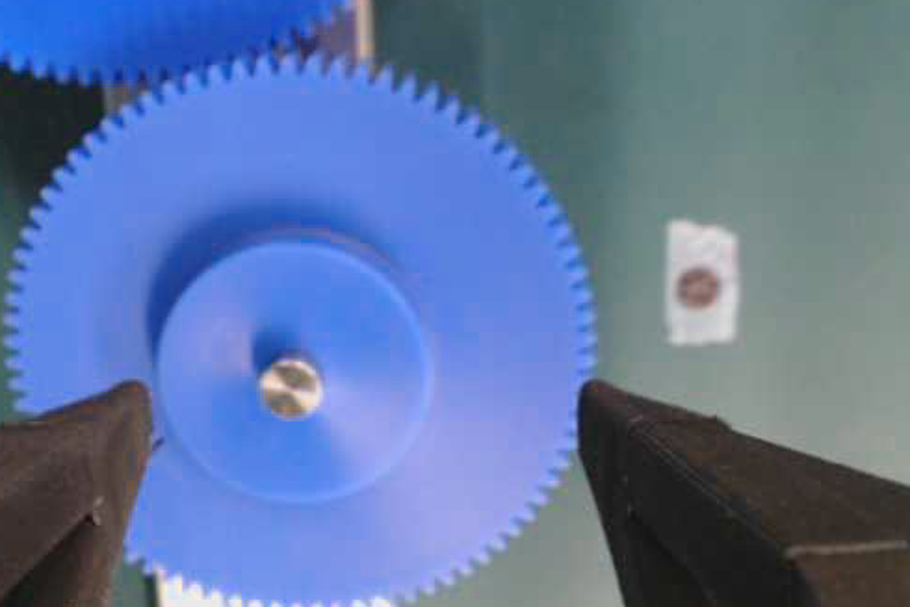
The small gear seen at 338,279 is approximately 3.8 inches in width.
